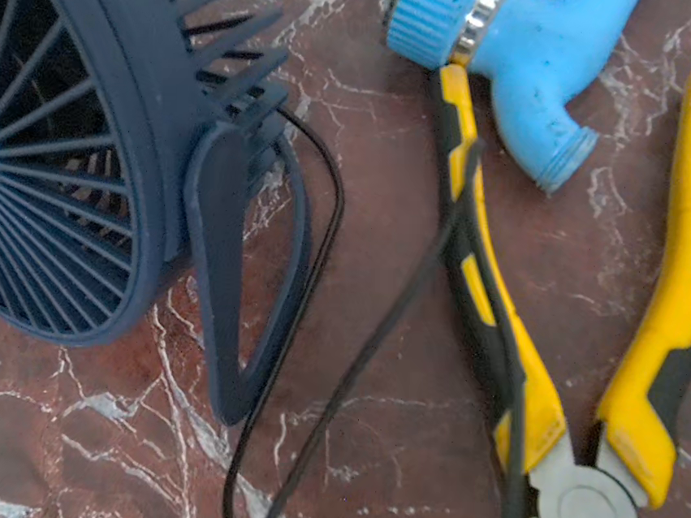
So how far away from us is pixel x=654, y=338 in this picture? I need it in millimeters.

about 160 millimeters

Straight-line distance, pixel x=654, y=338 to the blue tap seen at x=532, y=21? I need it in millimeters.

about 95 millimeters

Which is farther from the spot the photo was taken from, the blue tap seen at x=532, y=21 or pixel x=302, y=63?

pixel x=302, y=63

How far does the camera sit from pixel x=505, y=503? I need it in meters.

about 0.158 meters

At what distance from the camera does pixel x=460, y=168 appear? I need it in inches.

about 7.2 inches

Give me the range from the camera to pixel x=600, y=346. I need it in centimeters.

about 17.6 centimeters

